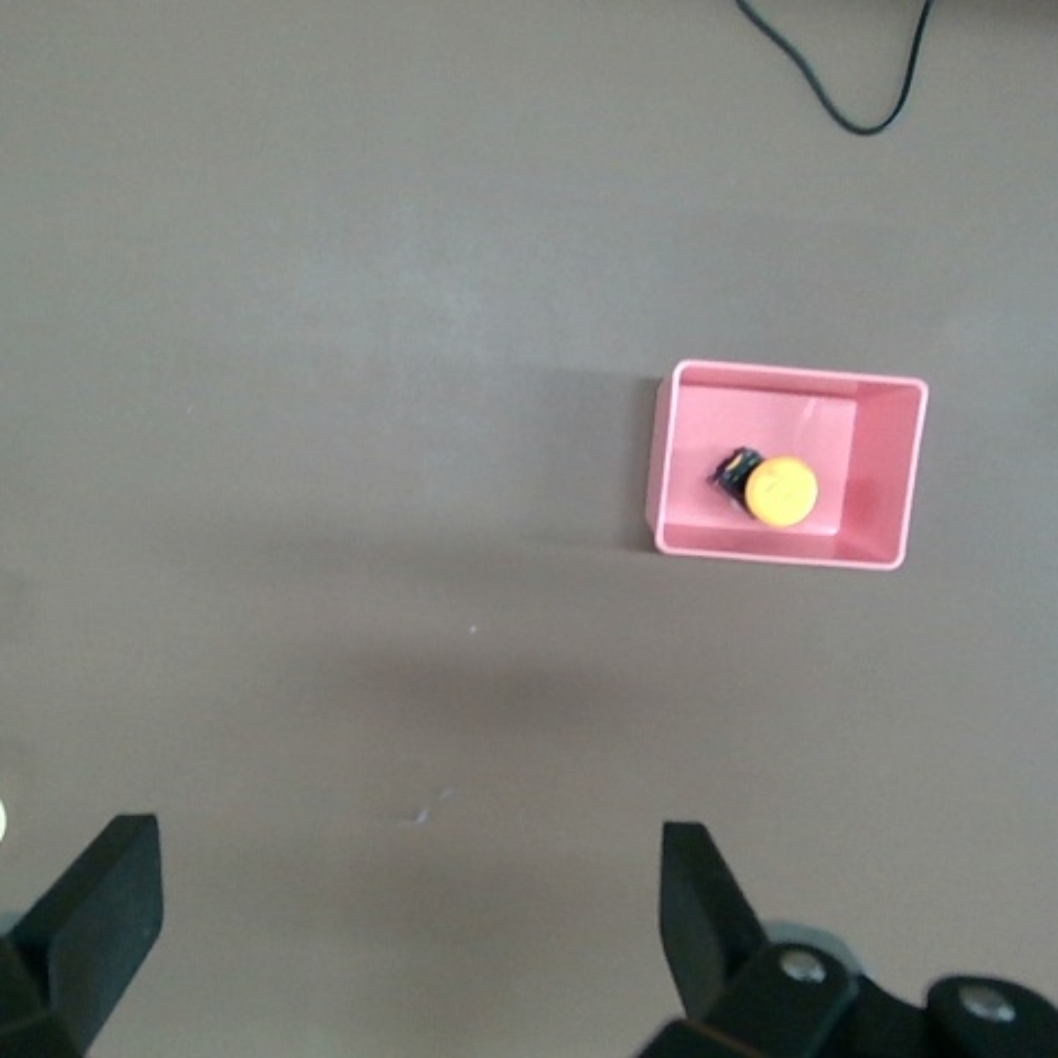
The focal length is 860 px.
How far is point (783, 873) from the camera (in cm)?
58.9
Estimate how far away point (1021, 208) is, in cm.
52.7
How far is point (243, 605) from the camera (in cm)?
55.7
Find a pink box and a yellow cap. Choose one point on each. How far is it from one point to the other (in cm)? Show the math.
Pink box: at (854, 424), depth ≈ 54.3 cm
Yellow cap: at (781, 494), depth ≈ 46.8 cm
Gap across the image ≈ 8.9 cm
Depth gap = 54.3 - 46.8 = 7.5 cm
Total distance = √(gap across the image² + depth gap²) = √(8.9² + 7.5²) = 11.6 cm
